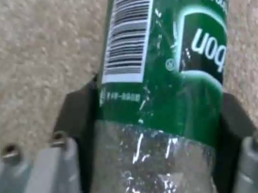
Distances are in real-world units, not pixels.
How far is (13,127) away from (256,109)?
0.145 metres

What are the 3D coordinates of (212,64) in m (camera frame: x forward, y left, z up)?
(0.099, -0.036, 0.010)

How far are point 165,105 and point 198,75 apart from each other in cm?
1.7

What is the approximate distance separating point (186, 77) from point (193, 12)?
0.80 inches

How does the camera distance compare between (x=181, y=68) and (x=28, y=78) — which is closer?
(x=181, y=68)

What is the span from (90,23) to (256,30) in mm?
108

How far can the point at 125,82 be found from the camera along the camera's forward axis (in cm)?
9.8

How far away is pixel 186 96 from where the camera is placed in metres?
0.093

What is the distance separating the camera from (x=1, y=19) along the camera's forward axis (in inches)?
5.30

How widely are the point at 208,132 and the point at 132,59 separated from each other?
0.130ft

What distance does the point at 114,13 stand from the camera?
107mm

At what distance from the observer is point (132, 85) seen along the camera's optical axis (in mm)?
96

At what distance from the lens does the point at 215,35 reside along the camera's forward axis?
9.9 centimetres

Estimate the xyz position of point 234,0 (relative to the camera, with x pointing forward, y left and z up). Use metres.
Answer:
(0.153, -0.070, 0.048)

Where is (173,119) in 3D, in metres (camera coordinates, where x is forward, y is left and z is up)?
(0.092, -0.018, -0.007)

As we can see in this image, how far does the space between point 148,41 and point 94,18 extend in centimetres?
5.8

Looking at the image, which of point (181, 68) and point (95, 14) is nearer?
point (181, 68)

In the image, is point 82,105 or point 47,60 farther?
point 47,60

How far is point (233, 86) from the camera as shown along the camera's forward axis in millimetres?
145

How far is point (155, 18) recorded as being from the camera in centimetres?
9.5

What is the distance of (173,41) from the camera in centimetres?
9.3
